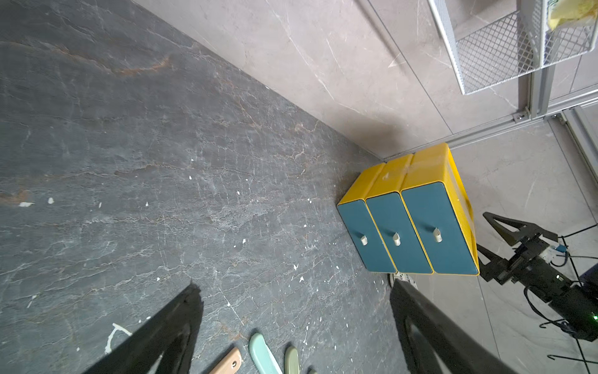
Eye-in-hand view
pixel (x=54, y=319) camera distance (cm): 17.6
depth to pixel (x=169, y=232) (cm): 24.8
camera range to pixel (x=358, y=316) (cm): 46.2
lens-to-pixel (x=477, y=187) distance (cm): 65.0
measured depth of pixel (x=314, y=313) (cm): 37.5
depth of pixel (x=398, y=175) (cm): 46.5
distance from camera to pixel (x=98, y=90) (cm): 23.5
